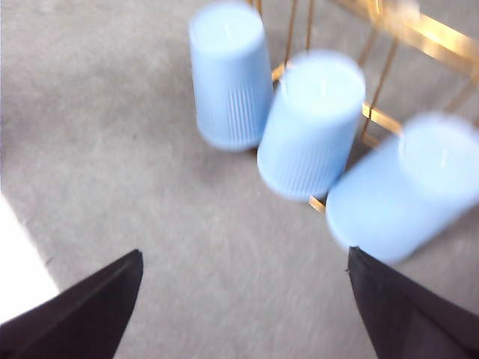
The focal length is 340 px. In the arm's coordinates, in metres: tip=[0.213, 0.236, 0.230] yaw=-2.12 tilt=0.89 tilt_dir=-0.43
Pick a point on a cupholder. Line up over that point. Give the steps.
Cupholder: pixel (433, 34)
Where the gripper would land: (276, 324)
Gap right in the picture ≈ 0.108 m
Gap up in the picture ≈ 0.141 m
Picture right, in the arm's axes = (cos(yaw), sin(yaw)) = (cos(-2.12), sin(-2.12)) = (-0.522, -0.853)
Picture up, in the arm's axes = (-sin(yaw), cos(yaw)) = (0.853, -0.522)
Move = gap right × picture right + gap up × picture up = 0.108 × (-0.522, -0.853) + 0.141 × (0.853, -0.522) = (0.064, -0.166) m
Target = tip + move = (0.213, 0.236) + (0.064, -0.166) = (0.277, 0.070) m
Length of the move = √(0.064² + (-0.166)²) = 0.178 m
Lined up before moving (within 0.02 m)? 0.178 ≥ 0.02, so no
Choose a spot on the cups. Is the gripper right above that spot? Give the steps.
Cups: pixel (315, 123)
Where the gripper would land: (276, 324)
Gap right in the picture ≈ 0.037 m
Gap up in the picture ≈ 0.105 m
Picture right, in the arm's axes = (cos(yaw), sin(yaw)) = (cos(-2.12), sin(-2.12)) = (-0.522, -0.853)
Picture up, in the arm's axes = (-sin(yaw), cos(yaw)) = (0.853, -0.522)
Move = gap right × picture right + gap up × picture up = 0.037 × (-0.522, -0.853) + 0.105 × (0.853, -0.522) = (0.070, -0.086) m
Target = tip + move = (0.213, 0.236) + (0.070, -0.086) = (0.283, 0.150) m
Length of the move = √(0.070² + (-0.086)²) = 0.111 m
Lined up (within 0.02 m)? 0.111 ≥ 0.02, so no
